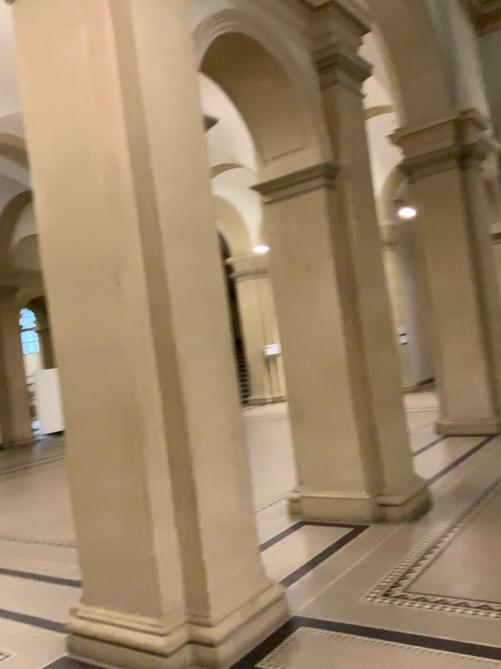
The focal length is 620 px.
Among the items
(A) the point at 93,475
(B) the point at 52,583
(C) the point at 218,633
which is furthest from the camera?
(B) the point at 52,583

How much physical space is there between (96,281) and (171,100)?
1164 mm

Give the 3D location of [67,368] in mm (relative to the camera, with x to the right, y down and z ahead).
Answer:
(-1068, 198, 3587)

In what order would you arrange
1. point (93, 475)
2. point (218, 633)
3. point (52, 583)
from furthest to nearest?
point (52, 583) → point (93, 475) → point (218, 633)

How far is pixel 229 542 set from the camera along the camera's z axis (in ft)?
11.6

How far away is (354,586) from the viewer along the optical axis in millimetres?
4010

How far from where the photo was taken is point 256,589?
361 cm

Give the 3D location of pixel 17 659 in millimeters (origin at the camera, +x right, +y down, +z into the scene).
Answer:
(-1359, 1893, 3585)

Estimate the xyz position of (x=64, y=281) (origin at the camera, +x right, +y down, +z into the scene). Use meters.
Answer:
(-1.09, -0.31, 3.59)

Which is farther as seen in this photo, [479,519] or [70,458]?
[479,519]

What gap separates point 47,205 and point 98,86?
2.51 feet

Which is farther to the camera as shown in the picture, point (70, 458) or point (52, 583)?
point (52, 583)

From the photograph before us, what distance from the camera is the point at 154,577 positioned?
335cm

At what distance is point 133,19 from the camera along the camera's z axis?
3.48 metres

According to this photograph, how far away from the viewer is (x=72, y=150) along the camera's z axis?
138 inches

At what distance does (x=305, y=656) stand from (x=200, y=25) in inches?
145

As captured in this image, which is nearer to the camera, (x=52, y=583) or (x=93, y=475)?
(x=93, y=475)

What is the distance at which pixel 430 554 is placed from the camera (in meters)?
4.39

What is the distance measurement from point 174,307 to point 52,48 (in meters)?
1.67

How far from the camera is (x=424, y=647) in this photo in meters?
3.14

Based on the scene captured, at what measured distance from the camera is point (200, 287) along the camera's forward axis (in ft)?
11.7

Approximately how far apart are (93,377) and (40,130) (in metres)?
1.51

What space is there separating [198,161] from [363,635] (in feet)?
9.30
